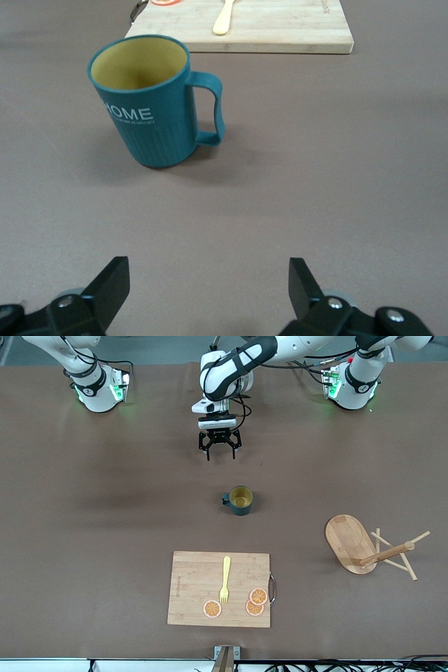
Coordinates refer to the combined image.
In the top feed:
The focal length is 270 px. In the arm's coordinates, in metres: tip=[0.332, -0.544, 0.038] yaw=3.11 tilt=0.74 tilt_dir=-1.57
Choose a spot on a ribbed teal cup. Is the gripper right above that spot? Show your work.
Ribbed teal cup: pixel (155, 102)
Where the gripper would land: (215, 293)
Offset right in the image ≈ -0.040 m
Offset up in the image ≈ 0.120 m
Image right, in the arm's axes = (cos(yaw), sin(yaw)) = (cos(3.11), sin(3.11)) = (-1.000, 0.032)
Image up, in the arm's axes = (-sin(yaw), cos(yaw)) = (-0.032, -1.000)
Move = offset right × image right + offset up × image up = -0.040 × (-1.000, 0.032) + 0.120 × (-0.032, -1.000) = (0.036, -0.121) m
Goal = tip + move = (0.332, -0.544) + (0.036, -0.121) = (0.368, -0.665) m
Distance to move = √(0.036² + (-0.121)²) = 0.126 m
Lined up (within 0.02 m)? 0.126 ≥ 0.02, so no
